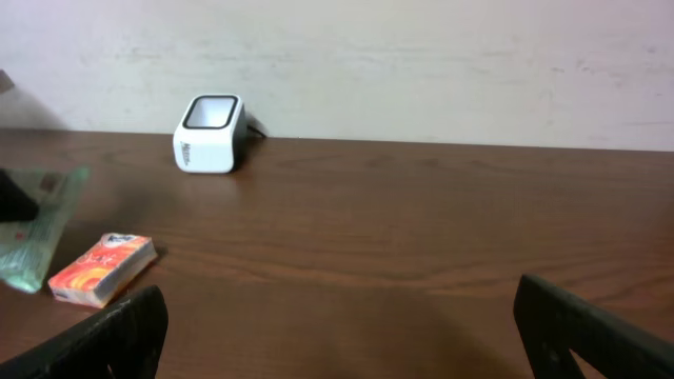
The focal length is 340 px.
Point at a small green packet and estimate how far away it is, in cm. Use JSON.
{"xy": [28, 237], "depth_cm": 31.0}
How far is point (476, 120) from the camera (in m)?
0.57
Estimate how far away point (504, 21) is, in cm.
49.3
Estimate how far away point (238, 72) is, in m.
0.57
